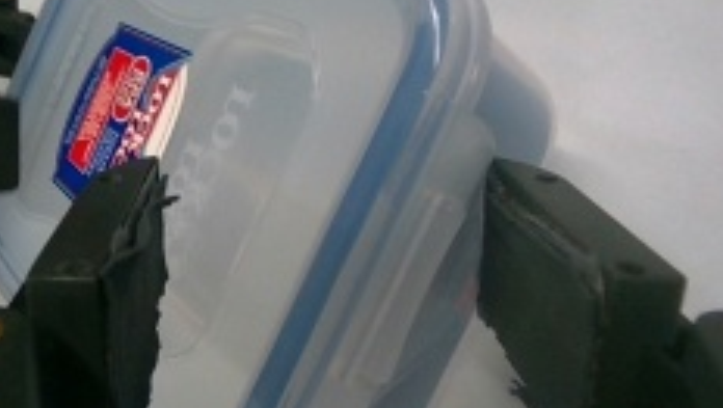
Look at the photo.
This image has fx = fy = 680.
Work out how far the container at 260,188 is from the camera's viewpoint. Give it in meters.
=> about 0.091 meters
Can you measure the container at 260,188 to point 559,232, in meters?
=> about 0.038 meters
Going by depth from the camera, is point 559,232 the nearer one relative to point 91,60?
=> yes
Say the depth of point 484,250. Give it in meters.
=> about 0.099 meters
Is distance camera to point 104,107 smaller than 0.06 meters?
=> no
At what distance from the camera does point 699,200 appear, in meters?
=> about 0.127 meters
Camera distance of point 708,154, in meters?
=> about 0.129 meters
